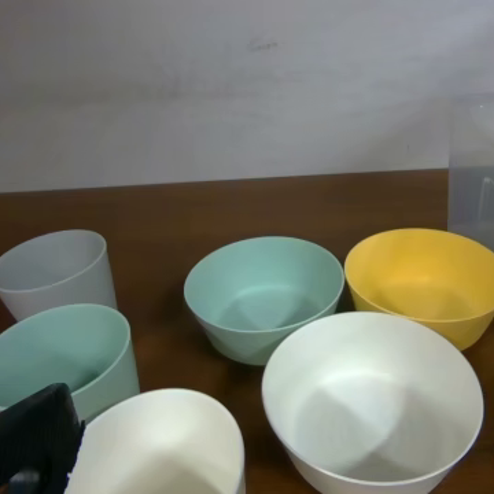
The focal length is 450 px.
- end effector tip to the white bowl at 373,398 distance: 8.0 in
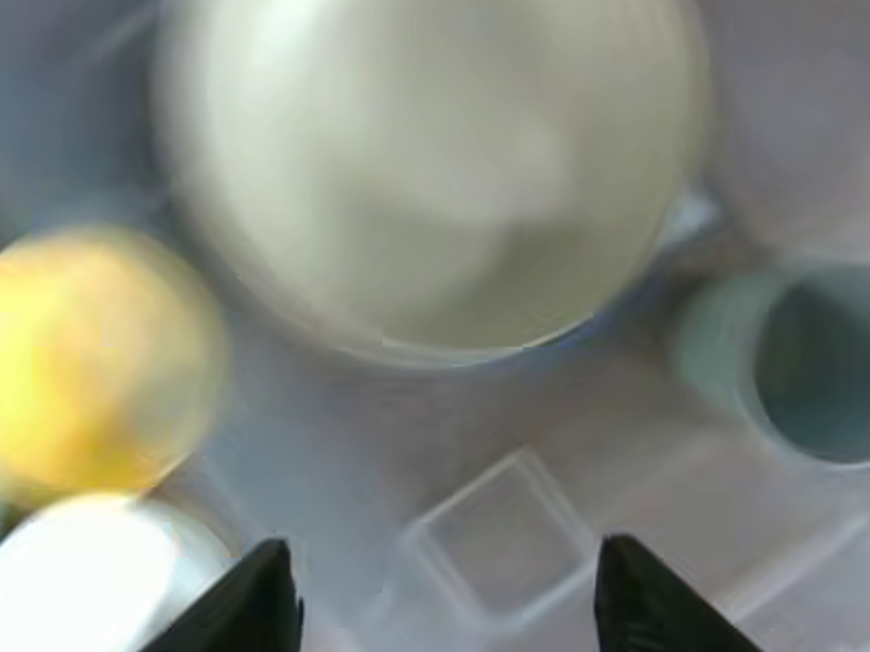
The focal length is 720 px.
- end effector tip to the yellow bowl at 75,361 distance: 12.3 in
